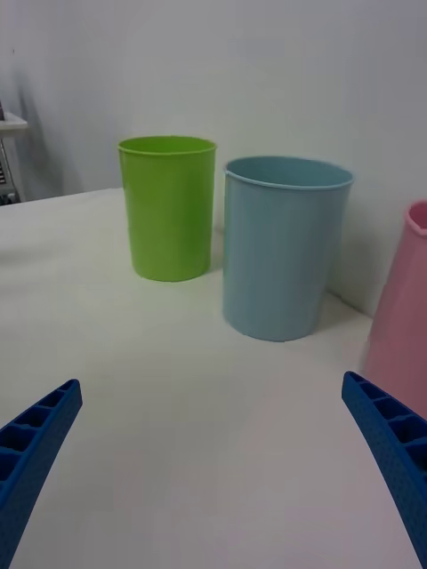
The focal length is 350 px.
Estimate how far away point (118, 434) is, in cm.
36.1
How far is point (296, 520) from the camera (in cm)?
29.6
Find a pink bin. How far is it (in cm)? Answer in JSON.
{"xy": [401, 311], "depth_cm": 32.1}
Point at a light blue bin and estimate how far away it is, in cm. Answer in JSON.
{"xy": [281, 244], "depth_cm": 41.4}
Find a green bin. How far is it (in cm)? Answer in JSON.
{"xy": [169, 206], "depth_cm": 55.1}
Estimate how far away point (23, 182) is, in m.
2.676
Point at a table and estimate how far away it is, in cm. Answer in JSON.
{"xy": [179, 418], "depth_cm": 38.1}
